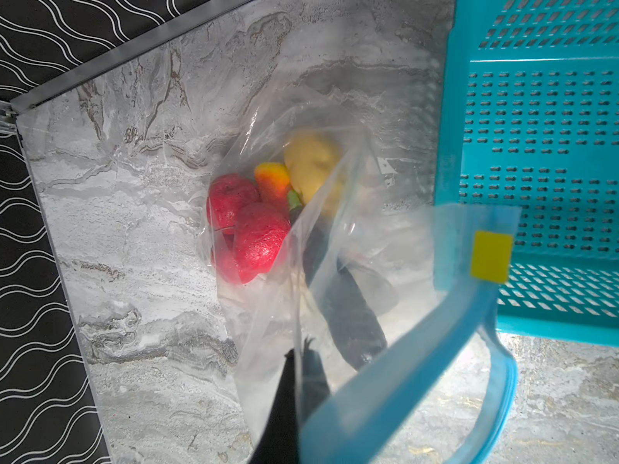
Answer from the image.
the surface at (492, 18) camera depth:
22.1 cm
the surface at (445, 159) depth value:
18.9 cm
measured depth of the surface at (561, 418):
29.4 cm
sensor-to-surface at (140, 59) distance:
32.3 cm
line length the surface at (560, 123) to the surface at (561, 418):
29.3 cm
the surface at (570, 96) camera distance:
25.7 cm
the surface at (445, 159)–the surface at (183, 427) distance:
44.2 cm
